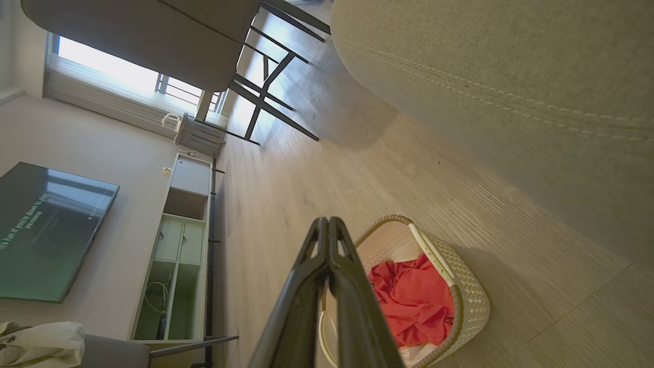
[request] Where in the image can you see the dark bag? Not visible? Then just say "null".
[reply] null
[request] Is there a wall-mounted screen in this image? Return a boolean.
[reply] true
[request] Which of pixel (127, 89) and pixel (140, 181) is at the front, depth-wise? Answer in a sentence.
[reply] The closer one is pixel (140, 181).
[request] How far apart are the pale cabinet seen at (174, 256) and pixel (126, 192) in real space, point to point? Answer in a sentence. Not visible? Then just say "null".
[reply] They're about 3.6ft apart.
